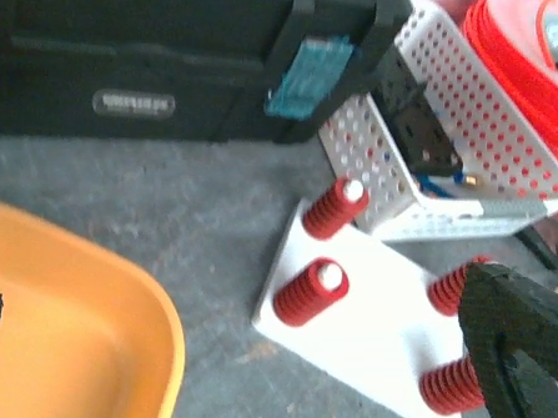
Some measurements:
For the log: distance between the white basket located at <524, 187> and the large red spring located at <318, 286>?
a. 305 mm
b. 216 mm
a
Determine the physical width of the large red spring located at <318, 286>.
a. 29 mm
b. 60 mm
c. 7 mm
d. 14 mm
a
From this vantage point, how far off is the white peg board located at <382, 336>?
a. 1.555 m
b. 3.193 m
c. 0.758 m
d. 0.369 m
d
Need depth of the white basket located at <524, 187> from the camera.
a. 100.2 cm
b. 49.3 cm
b
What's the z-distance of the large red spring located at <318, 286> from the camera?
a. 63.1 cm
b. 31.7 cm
b
